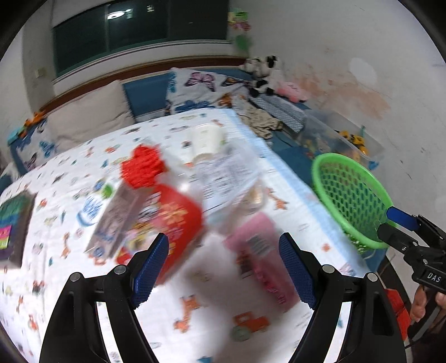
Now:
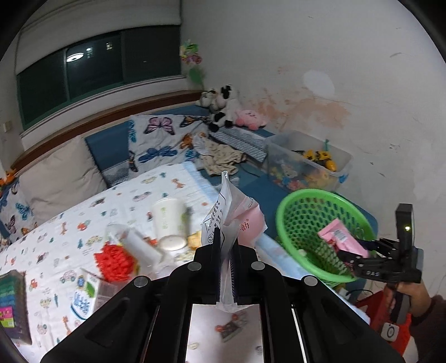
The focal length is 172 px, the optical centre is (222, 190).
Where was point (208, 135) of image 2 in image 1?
[247, 99]
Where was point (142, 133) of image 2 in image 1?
[182, 85]
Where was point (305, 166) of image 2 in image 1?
[340, 144]
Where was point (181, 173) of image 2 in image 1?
[221, 116]
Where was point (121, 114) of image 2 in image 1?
[161, 67]
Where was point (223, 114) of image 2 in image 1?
[266, 82]
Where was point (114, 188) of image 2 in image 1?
[151, 121]
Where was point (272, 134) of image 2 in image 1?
[311, 109]
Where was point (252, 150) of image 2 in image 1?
[290, 120]
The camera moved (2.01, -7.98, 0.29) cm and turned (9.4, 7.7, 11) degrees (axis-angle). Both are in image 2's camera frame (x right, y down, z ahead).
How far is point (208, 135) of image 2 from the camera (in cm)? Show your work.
In image 1: (247, 99)
Lens distortion: too large to triangulate
Depth ≈ 127.4 cm
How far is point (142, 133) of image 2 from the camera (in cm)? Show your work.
In image 1: (182, 85)
Lens distortion: too large to triangulate
Depth ≈ 98.7 cm
